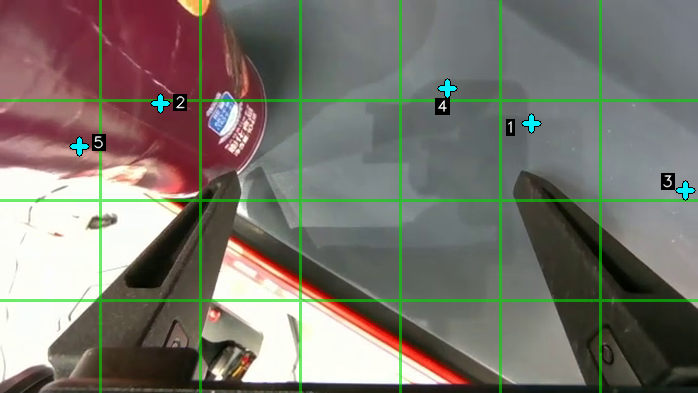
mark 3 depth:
15.9 cm.
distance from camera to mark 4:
15.1 cm.
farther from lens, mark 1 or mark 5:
Mark 1.
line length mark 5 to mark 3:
22.4 cm.
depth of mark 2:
8.8 cm.
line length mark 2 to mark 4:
11.1 cm.
